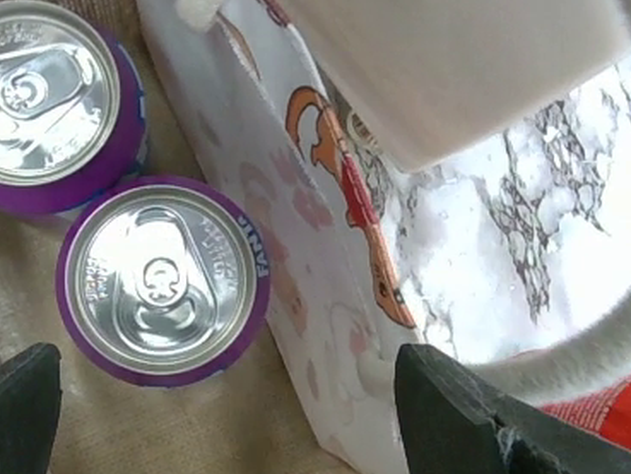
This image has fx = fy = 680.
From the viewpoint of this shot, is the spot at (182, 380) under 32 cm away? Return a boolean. True
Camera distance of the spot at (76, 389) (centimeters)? About 28.3 cm
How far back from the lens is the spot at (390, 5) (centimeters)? About 16.7 cm
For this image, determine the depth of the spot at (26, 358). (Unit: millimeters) About 125 mm
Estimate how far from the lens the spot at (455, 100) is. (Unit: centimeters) About 17.0 cm
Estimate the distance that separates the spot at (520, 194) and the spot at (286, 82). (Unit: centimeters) About 19.3 cm
